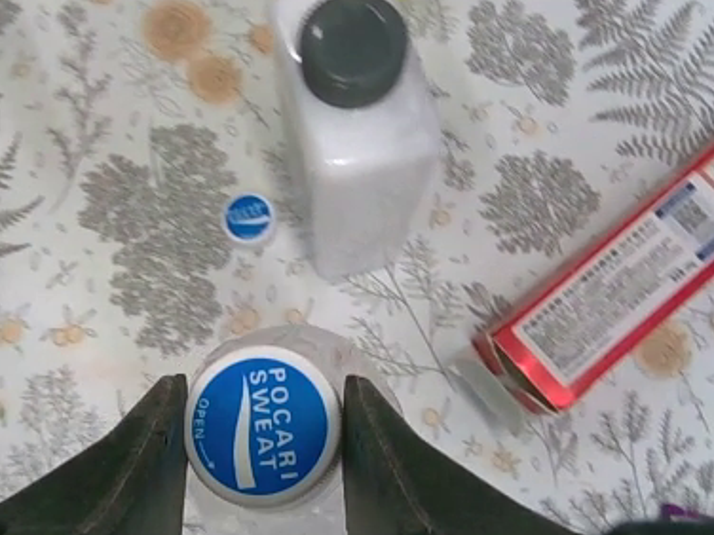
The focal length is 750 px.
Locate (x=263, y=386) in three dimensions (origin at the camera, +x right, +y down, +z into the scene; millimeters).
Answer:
(-17, 21, 132)

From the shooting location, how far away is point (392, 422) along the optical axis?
11.6 cm

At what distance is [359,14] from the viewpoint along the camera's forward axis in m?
0.24

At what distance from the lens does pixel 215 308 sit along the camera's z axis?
15.66 inches

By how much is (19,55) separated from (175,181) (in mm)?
126

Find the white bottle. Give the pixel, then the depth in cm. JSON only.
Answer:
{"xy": [352, 122], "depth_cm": 24.9}

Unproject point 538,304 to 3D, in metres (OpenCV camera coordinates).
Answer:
(0.085, 0.018, 0.366)

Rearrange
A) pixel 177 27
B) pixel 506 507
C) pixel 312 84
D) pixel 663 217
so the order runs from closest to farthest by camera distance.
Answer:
pixel 506 507 < pixel 312 84 < pixel 663 217 < pixel 177 27

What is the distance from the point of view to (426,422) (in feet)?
1.27

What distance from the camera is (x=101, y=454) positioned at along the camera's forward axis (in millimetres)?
97

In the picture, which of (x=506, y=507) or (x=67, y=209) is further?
(x=67, y=209)

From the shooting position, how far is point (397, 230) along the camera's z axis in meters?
0.34

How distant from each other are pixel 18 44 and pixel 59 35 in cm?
2.6

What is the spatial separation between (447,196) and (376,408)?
305mm

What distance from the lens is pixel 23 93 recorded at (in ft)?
1.39

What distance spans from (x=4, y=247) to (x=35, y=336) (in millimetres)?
55

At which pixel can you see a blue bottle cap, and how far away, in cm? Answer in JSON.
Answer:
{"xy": [263, 441], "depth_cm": 13.0}

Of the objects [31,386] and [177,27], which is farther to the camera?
[177,27]

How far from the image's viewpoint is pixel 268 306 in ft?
1.31

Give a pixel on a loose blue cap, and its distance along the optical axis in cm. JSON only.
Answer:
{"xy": [247, 217], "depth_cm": 39.4}
